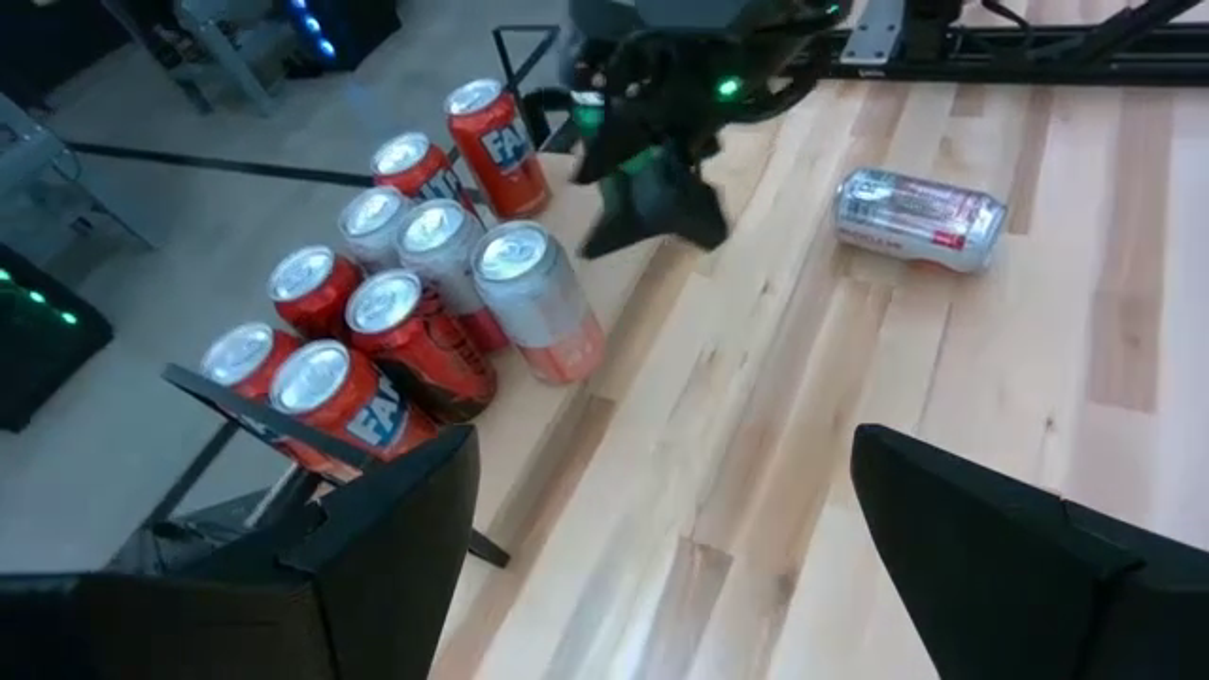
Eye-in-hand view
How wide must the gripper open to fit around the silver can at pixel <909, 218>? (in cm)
roughly 6.3cm
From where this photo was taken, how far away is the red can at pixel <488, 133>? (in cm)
roughly 53.5cm
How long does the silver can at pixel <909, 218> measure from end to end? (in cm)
roughly 12.4cm
